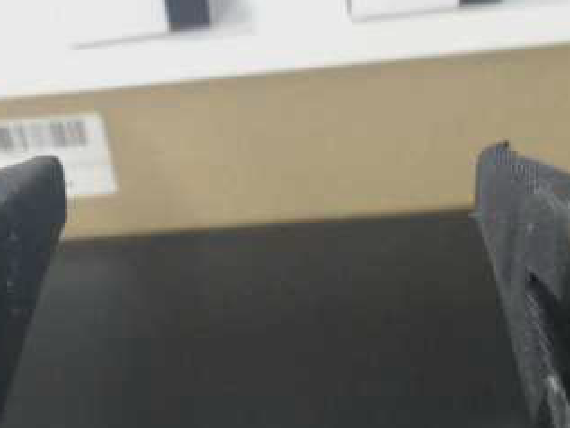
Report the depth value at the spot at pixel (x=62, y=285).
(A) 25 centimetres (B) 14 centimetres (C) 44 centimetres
C
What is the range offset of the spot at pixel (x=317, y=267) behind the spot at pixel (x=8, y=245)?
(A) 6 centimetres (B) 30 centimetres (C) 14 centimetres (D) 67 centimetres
B
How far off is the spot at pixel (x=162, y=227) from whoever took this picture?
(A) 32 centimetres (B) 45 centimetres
B
